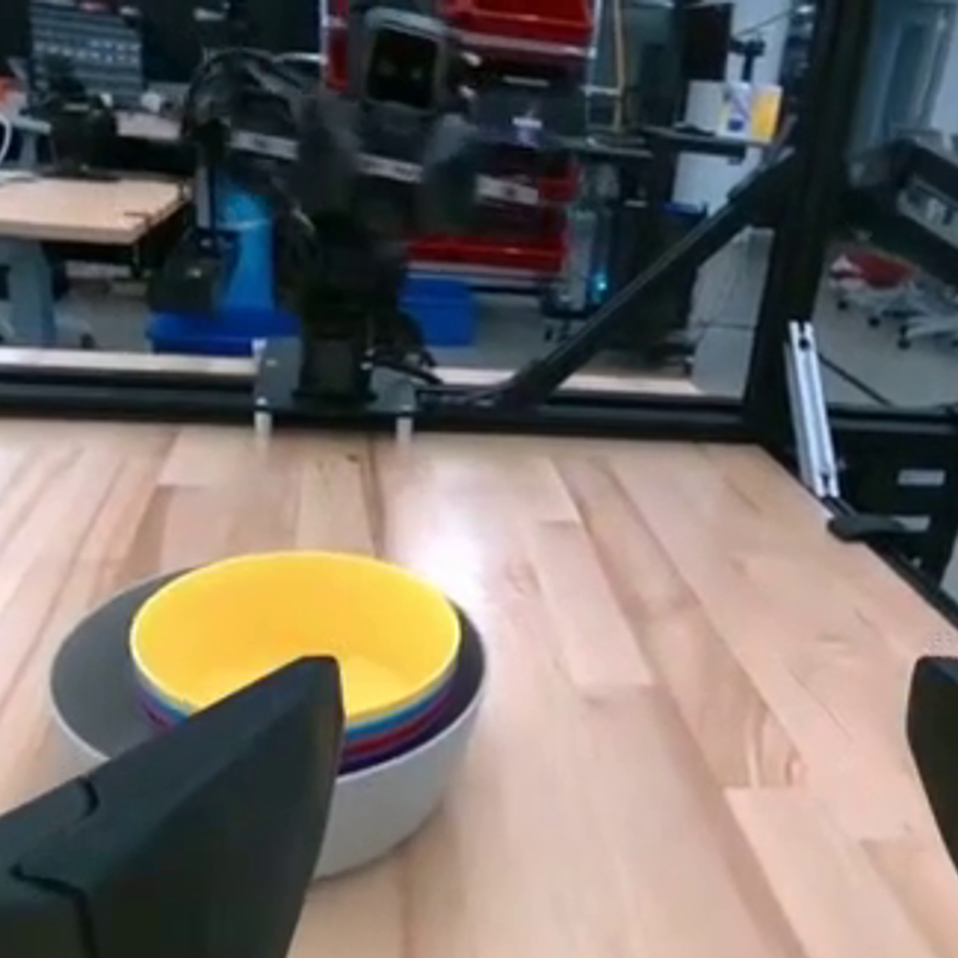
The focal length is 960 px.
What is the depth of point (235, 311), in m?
2.31
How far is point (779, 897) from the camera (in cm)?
36.3
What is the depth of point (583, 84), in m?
3.79
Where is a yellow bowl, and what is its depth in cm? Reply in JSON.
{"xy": [258, 610], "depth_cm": 39.6}
